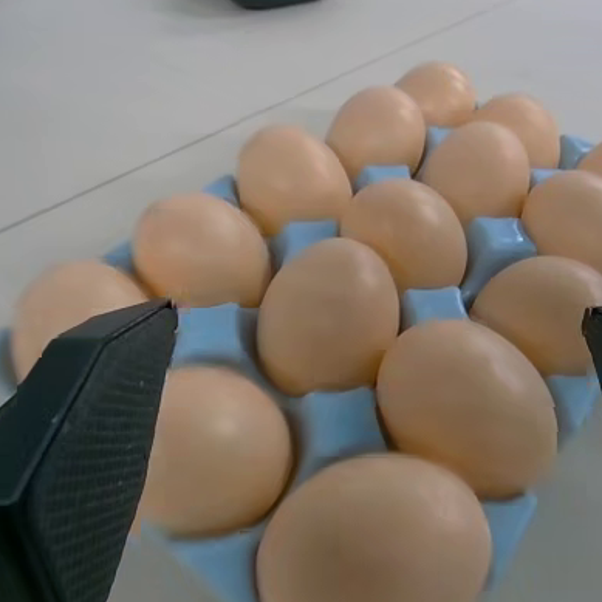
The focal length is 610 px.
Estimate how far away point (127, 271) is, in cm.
17.9
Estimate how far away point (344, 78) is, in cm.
35.3
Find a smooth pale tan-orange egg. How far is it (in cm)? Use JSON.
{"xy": [375, 554], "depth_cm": 11.4}
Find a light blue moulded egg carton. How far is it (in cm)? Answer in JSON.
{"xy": [333, 423], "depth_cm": 14.8}
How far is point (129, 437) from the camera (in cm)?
8.1
